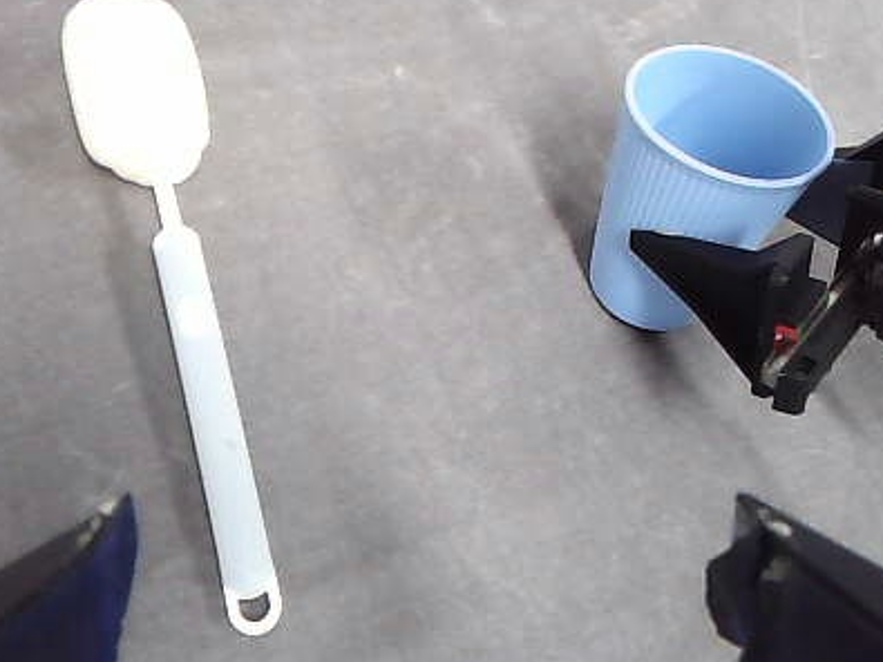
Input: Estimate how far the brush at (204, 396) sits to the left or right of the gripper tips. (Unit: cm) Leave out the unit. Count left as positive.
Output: +8.8
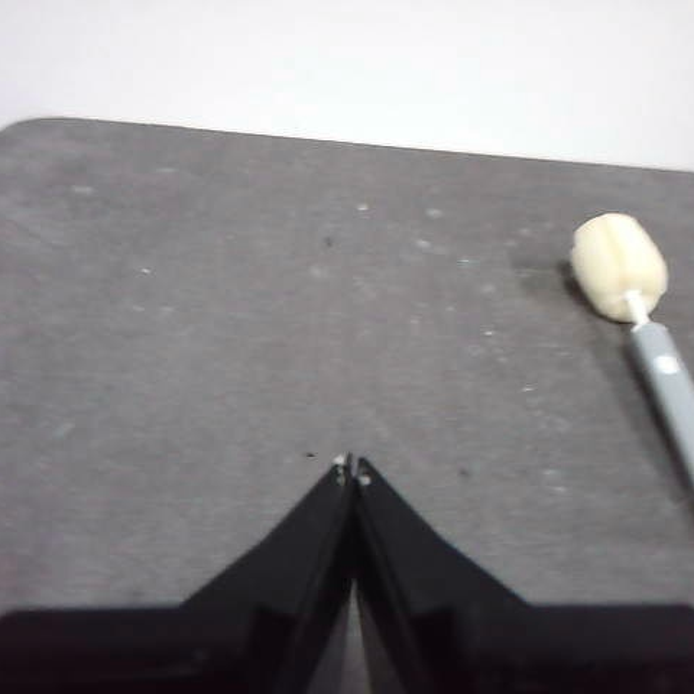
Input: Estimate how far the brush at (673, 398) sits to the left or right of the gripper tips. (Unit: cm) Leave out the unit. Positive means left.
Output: -16.8
